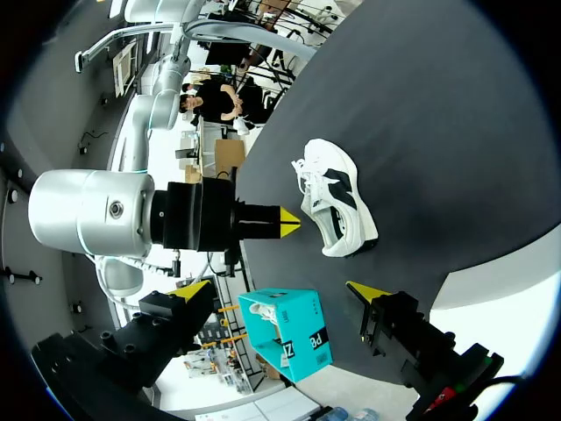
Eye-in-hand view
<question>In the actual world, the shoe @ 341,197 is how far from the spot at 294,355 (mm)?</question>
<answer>Roughly 456 millimeters</answer>
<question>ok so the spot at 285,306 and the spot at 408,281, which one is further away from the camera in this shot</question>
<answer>The spot at 285,306</answer>
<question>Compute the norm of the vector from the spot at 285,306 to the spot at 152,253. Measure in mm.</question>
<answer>Roughly 3122 millimeters</answer>
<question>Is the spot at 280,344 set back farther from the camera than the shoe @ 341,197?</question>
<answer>Yes</answer>
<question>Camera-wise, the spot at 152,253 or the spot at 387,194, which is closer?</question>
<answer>The spot at 387,194</answer>
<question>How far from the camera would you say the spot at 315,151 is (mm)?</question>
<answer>Roughly 419 millimeters</answer>
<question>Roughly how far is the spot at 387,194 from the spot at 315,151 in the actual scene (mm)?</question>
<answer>Roughly 197 millimeters</answer>
